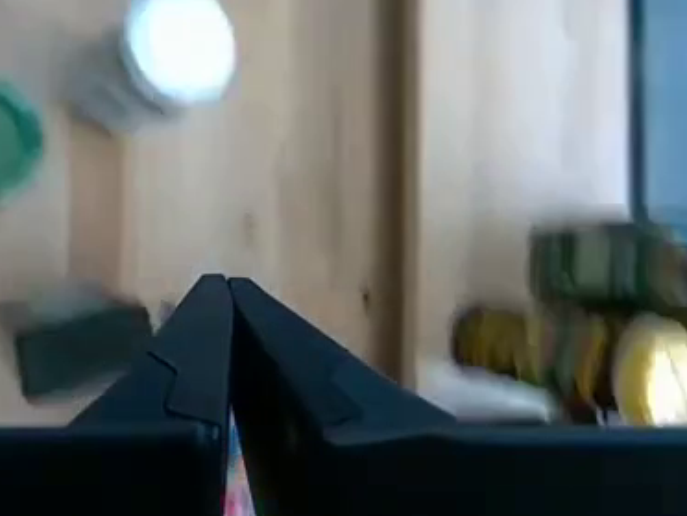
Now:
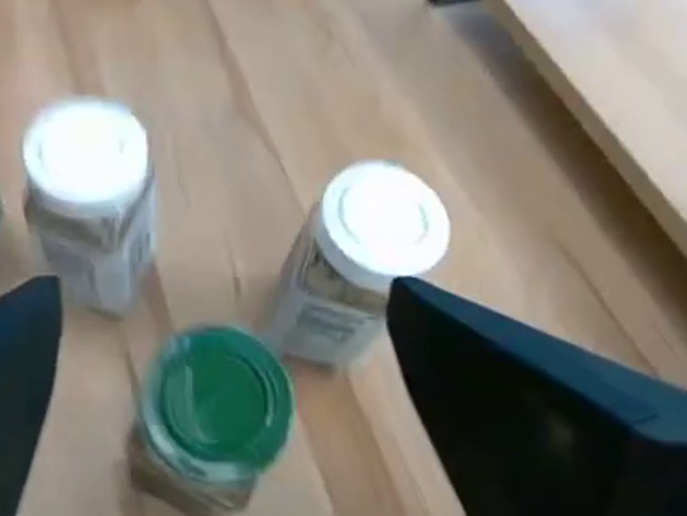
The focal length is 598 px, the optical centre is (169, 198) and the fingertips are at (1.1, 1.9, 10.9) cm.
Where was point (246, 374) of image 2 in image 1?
[12, 128]
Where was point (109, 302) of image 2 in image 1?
out of view
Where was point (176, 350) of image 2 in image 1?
out of view
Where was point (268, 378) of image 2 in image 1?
[30, 125]
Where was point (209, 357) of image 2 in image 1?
out of view
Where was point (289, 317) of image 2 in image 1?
[86, 87]
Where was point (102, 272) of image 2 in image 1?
out of view
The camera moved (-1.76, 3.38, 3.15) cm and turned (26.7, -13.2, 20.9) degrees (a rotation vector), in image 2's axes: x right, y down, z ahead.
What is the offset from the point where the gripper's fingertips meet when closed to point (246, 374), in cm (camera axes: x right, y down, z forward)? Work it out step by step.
Same point in image 1: (12, 128)
Lens distortion: small
Without the rotation = (12, 128) rotated by (-26.7, 13.2, -20.9) degrees = (184, 447)
Disparity in y = 447 - 374 = 73 px
Pixels from centre = 447 - 198 = 249 px
Depth = (focal length × move down - pixels from centre × move ahead) / disparity = (598 × 3.38 - 249 × 3.15) / 73 = (2021.24 - 784.35) / 73 = 1236.89 / 73 = 16.9 cm
Right of the camera = (x - centre x) × depth / focal length = (246 - 169) × 16.9 / 598 = 2.2 cm
Down from the camera = (y - centre y) × depth / focal length = (374 - 198) × 16.9 / 598 = 5.0 cm
From the fingertips = (right, down, depth) - fingertips = (2.2, 5.0, 16.9) - (1.1, 1.9, 10.9) = (1.1, 3.1, 6.0) cm
Would closing now pinch that exact spot? no
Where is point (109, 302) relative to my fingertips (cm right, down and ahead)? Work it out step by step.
Same point in image 1: out of view, so can't triangulate
Estimated depth ≈ 27.8 cm
Right of the camera = (x - centre x) × depth / focal length = (109 - 169) × 27.8 / 598 = -2.8 cm
Down from the camera = (y - centre y) × depth / focal length = (302 - 198) × 27.8 / 598 = 4.8 cm
From the fingertips = (right, down, depth) - fingertips = (-2.8, 4.8, 27.8) - (1.1, 1.9, 10.9) = (-3.9, 2.9, 16.9) cm
Would closing now pinch that exact spot? no
